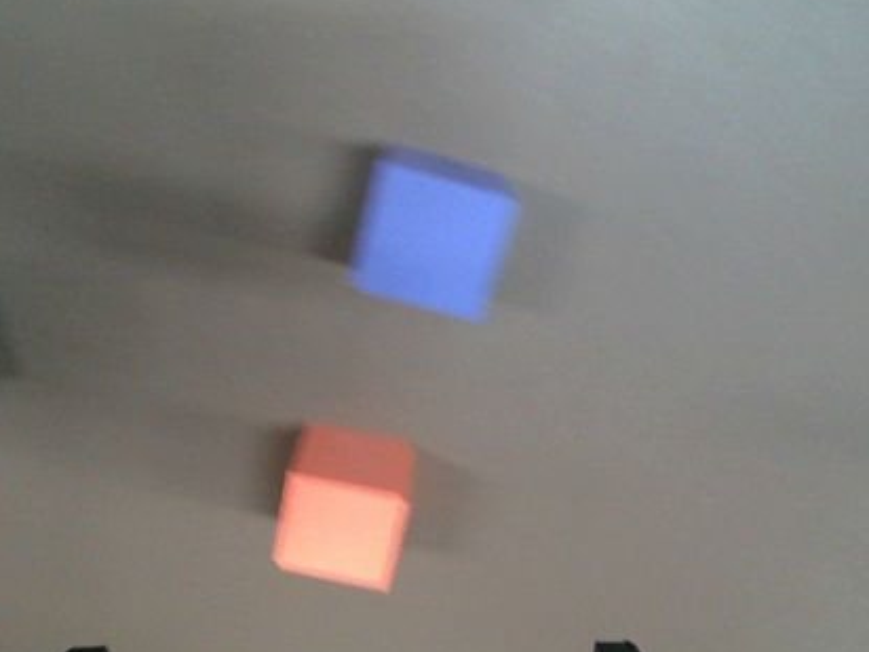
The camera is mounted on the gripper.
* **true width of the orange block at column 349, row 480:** 6.6 centimetres
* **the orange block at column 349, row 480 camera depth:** 43.1 centimetres
